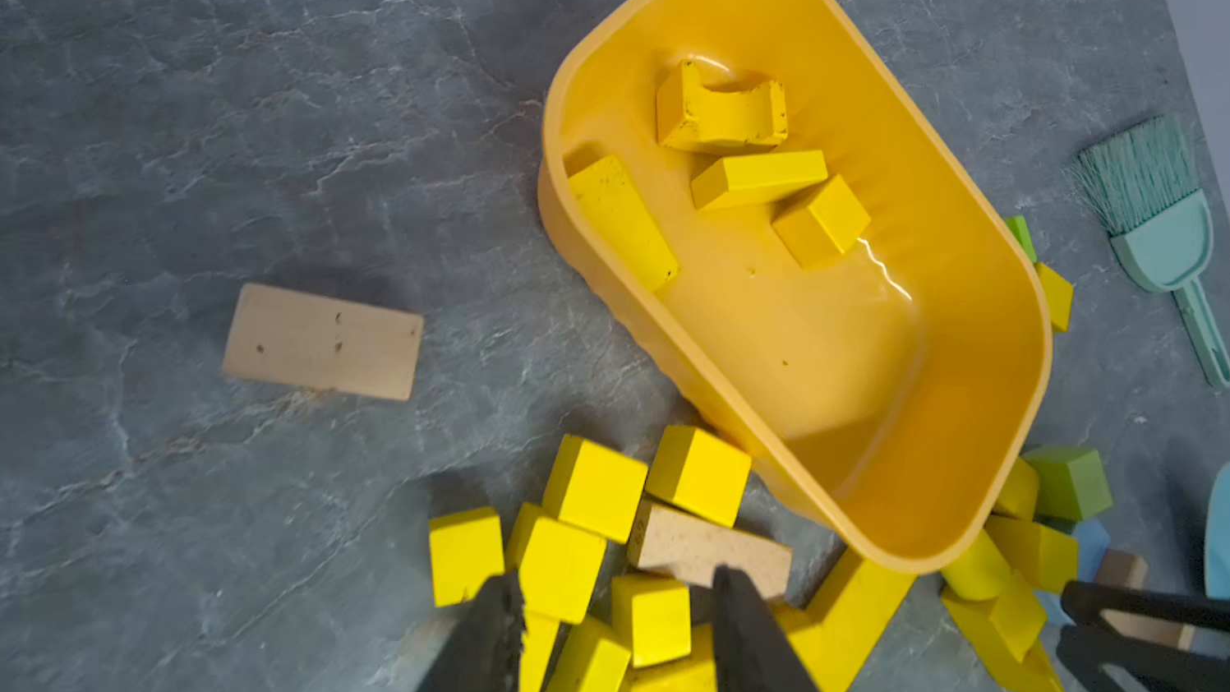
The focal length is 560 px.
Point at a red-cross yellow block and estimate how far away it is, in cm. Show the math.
Location: (463, 537)
Endpoints: (430, 561), (504, 551)
Size in the image = √((504 − 430)² + (561 − 551)²) = 75 px
True size ≈ 2.6 cm
Depth = focal length × true size / size in the image = 560 × 2.6 / 75 = 19.4 cm
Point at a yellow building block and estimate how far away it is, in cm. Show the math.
Location: (699, 468)
Endpoints: (656, 455), (743, 490)
Size in the image = √((743 − 656)² + (490 − 455)²) = 94 px
True size ≈ 3.9 cm
Depth = focal length × true size / size in the image = 560 × 3.9 / 94 = 23.2 cm
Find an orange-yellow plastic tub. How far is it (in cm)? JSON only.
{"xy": [869, 369], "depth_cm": 30.1}
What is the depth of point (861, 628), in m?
0.260
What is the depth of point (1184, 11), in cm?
48.2
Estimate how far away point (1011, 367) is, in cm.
26.7
